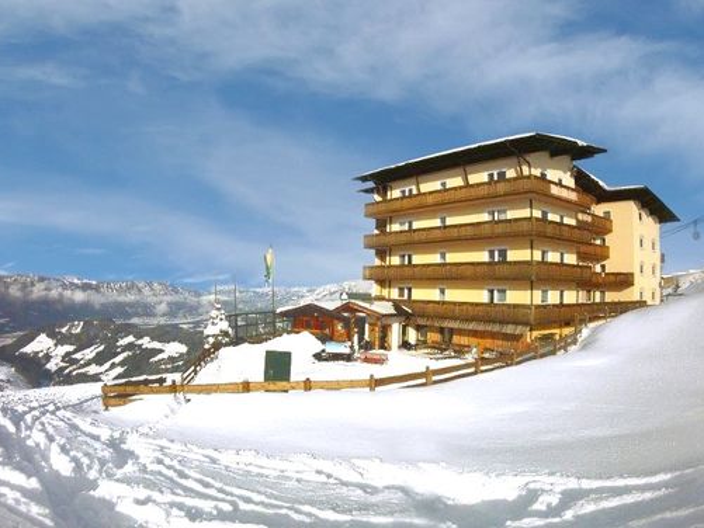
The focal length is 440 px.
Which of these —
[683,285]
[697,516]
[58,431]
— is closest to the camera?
[697,516]

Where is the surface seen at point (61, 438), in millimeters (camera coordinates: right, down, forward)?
(-7823, 4725, 12241)

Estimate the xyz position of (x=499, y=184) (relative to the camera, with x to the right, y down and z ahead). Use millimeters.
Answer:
(10258, -5485, 30174)

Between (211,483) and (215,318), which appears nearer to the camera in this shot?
(211,483)

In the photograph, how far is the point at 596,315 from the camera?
3103 cm

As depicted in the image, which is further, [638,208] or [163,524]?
[638,208]

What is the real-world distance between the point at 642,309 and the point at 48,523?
1212 inches

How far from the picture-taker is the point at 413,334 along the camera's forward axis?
35486 millimetres

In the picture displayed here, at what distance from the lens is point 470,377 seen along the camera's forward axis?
62.3 feet

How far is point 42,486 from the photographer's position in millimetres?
8631

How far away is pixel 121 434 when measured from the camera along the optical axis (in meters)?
12.9

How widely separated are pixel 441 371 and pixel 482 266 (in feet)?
46.6

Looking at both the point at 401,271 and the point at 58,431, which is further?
the point at 401,271

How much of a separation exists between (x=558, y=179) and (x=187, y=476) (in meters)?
31.7

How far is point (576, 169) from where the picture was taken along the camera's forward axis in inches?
1366

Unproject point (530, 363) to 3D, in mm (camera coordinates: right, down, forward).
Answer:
(8406, 4648, 20408)

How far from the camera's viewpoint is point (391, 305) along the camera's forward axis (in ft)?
117

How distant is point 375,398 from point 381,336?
19.2 m

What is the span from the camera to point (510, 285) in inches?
1186

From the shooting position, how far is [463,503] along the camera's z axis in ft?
24.8

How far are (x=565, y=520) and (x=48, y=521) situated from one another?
316 inches

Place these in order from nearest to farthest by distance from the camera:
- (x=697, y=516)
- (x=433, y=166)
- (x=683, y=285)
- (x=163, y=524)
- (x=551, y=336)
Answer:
1. (x=697, y=516)
2. (x=163, y=524)
3. (x=551, y=336)
4. (x=433, y=166)
5. (x=683, y=285)

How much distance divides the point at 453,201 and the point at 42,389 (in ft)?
89.5
